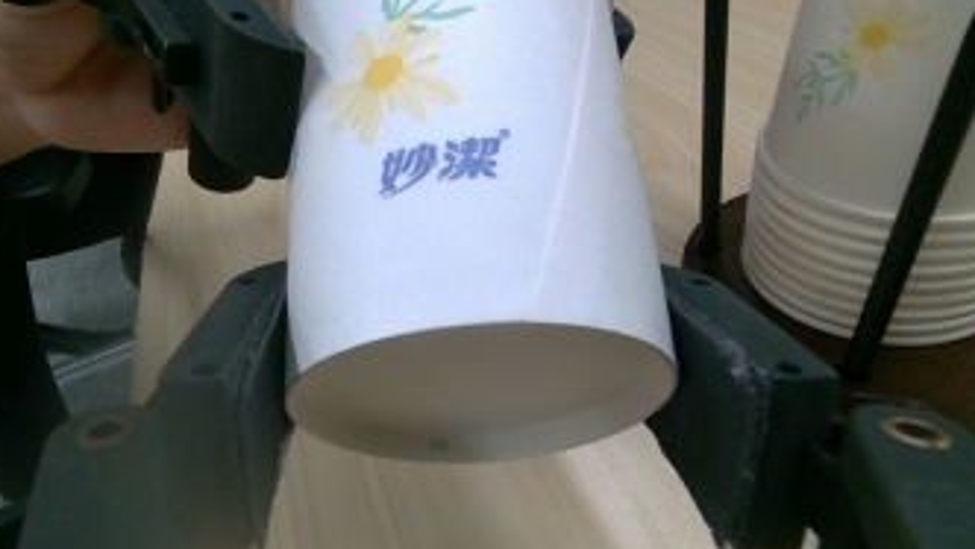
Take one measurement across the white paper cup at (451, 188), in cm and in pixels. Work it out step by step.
Real size ~ 4.2 cm
Endpoints: (291, 191), (641, 185)
Size in pixels = sqrt((641 - 291)**2 + (191 - 185)**2) = 350 px
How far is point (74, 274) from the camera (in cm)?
149.4
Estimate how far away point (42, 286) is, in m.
1.490
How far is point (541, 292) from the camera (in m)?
0.062
